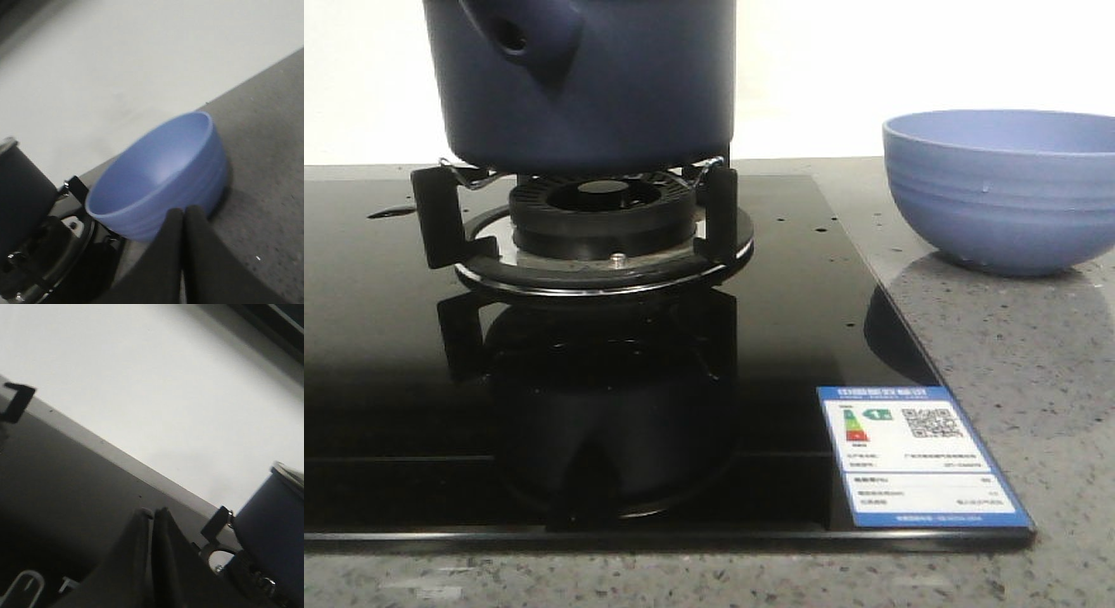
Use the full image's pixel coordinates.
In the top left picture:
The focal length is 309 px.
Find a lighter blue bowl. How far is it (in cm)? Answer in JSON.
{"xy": [161, 176], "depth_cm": 37.2}
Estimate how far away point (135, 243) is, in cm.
33.8
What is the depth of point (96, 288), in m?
0.31
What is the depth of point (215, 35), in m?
0.54
